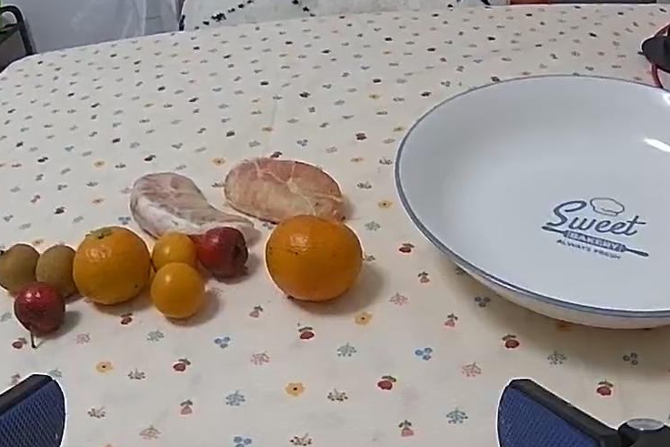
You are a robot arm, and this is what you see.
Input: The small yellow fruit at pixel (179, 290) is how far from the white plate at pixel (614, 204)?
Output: It's about 22.4 centimetres.
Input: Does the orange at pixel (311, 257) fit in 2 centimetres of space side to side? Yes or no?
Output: No
